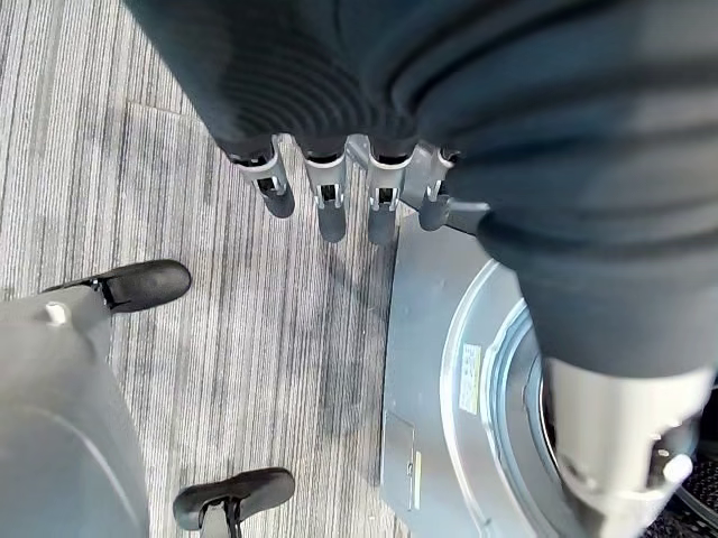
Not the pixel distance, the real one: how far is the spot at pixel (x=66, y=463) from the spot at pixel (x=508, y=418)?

15.7 in

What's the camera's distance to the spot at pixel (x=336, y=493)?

23.6 in

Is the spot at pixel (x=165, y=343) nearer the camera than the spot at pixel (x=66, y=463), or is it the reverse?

the spot at pixel (x=66, y=463)

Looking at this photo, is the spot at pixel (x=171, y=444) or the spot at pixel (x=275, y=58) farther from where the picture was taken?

the spot at pixel (x=171, y=444)

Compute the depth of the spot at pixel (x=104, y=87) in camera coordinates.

18.2 in

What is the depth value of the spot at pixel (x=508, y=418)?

15.7 in

